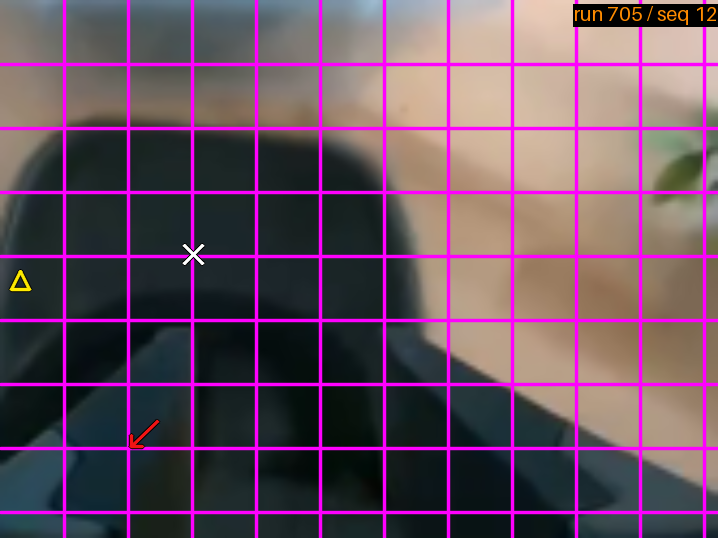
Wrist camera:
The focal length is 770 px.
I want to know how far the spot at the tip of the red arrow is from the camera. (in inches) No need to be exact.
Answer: 3 in.
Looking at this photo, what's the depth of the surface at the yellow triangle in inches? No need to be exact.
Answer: 11 in.
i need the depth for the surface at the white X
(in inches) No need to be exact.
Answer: 11 in.
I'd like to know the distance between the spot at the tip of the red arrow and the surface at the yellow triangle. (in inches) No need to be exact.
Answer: 9 in.
